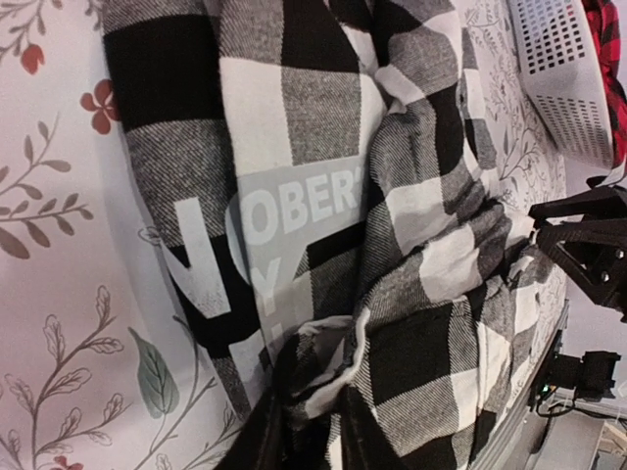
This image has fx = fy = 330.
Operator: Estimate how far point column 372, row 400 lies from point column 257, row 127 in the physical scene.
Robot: The actual distance between point column 257, row 127 and point column 372, row 400 is close to 107 millimeters.
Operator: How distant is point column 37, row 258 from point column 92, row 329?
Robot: From point column 92, row 329 to point column 37, row 258 it is 28 millimeters.
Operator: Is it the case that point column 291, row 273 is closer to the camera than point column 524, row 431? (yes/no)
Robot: yes
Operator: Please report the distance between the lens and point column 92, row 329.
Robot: The camera sees point column 92, row 329 at a depth of 85 millimeters.
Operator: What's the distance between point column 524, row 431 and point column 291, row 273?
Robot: Measured point to point, point column 524, row 431 and point column 291, row 273 are 641 millimeters apart.
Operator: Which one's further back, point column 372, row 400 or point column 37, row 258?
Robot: Out of point column 372, row 400 and point column 37, row 258, the one further from the camera is point column 372, row 400.
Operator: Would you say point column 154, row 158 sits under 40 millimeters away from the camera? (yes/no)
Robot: no
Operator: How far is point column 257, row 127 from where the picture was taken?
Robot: The z-distance from the camera to point column 257, row 127 is 92 millimeters.
